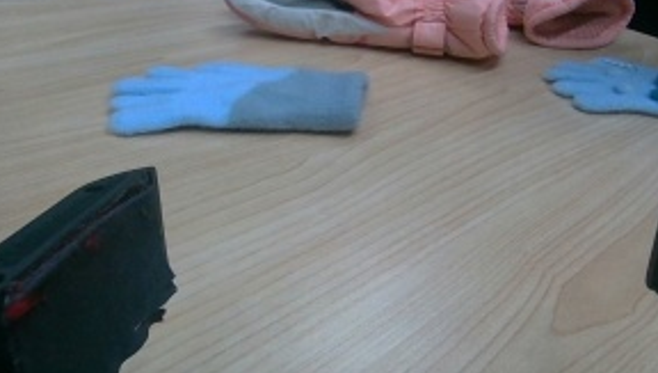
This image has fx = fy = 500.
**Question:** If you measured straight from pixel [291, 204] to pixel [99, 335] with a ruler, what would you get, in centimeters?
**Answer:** approx 14.1 cm

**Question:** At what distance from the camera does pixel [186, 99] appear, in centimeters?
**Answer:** The camera is 26.6 cm from pixel [186, 99].

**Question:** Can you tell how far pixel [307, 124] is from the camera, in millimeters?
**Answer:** It's about 254 mm away.

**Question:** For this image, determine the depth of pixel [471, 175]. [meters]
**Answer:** Looks like 0.233 m.

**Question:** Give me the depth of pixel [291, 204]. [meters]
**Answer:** Close to 0.210 m.

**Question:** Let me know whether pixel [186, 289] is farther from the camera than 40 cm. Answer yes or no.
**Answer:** No

